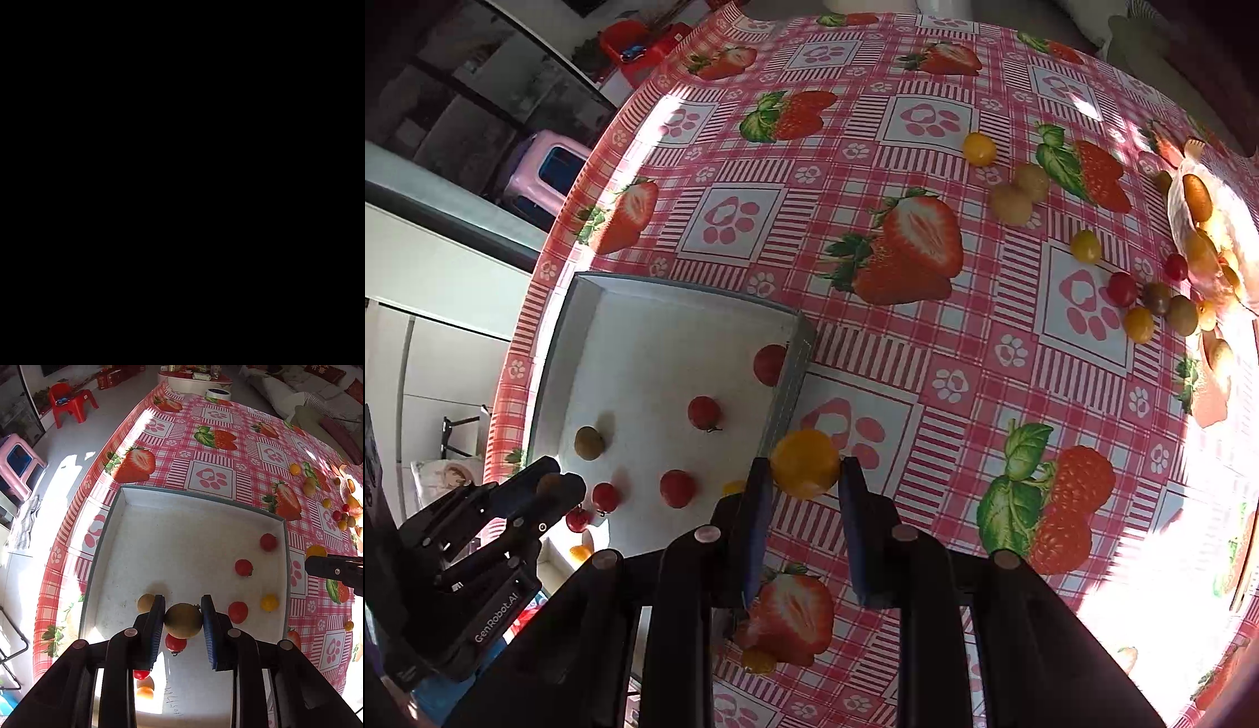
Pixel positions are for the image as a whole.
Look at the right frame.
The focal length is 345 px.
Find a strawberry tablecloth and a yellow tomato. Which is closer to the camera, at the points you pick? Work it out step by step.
Strawberry tablecloth: pixel (924, 348), depth ≈ 17.7 cm
Yellow tomato: pixel (805, 464), depth ≈ 11.1 cm
Comparison: 11.1 < 17.7
Closer: yellow tomato
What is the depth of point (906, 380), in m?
0.18
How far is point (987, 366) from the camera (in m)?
0.17
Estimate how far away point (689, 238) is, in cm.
23.8
